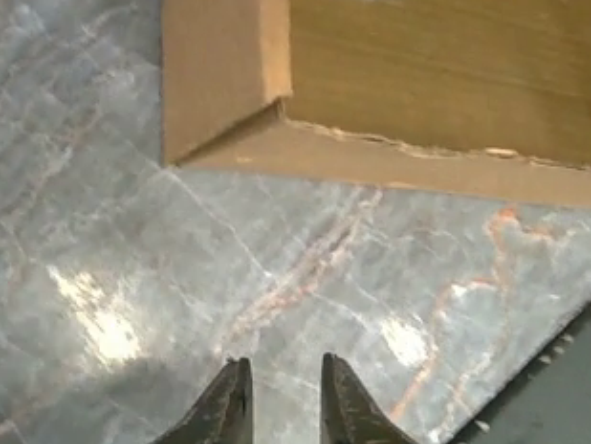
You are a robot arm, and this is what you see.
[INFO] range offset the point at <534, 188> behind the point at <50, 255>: 0.044 m
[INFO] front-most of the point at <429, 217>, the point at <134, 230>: the point at <134, 230>
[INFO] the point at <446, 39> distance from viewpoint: 0.217 m
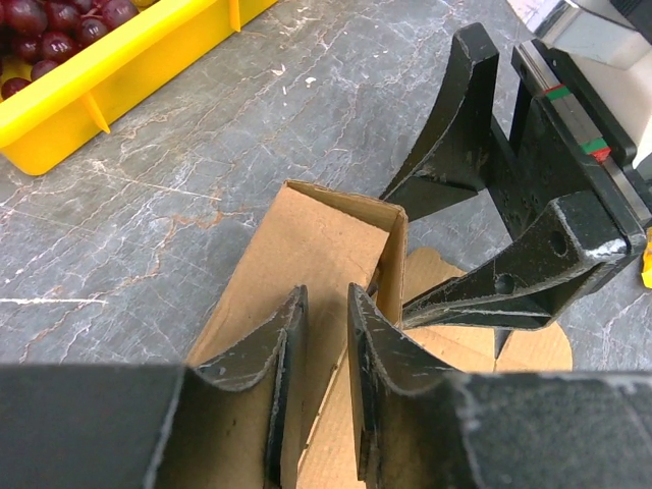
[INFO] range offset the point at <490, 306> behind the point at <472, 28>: 0.030 m
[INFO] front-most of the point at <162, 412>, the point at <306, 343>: the point at <162, 412>
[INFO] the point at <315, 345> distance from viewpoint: 0.148 m
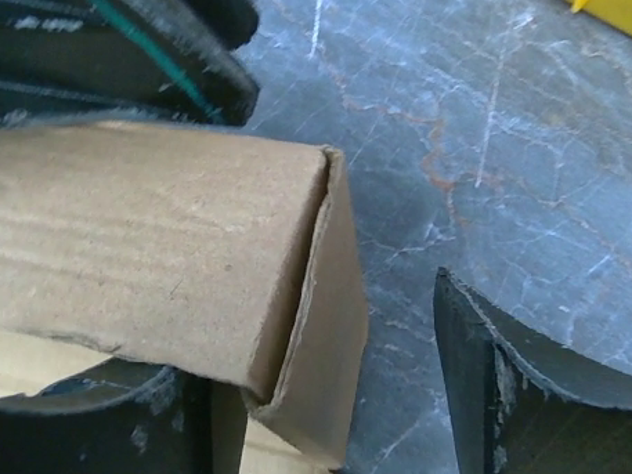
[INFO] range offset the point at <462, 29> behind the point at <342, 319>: 0.086 m
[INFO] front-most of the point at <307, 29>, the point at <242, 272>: the point at <242, 272>
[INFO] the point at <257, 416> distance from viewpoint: 0.095 m
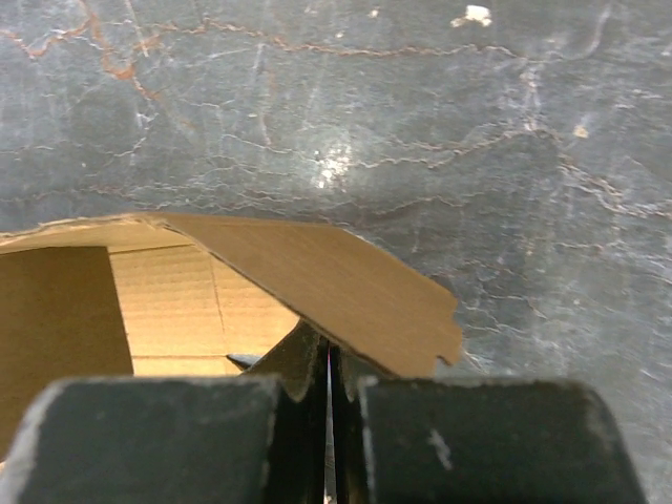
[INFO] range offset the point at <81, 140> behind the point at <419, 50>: 0.050 m
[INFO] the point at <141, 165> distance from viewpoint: 0.170 m
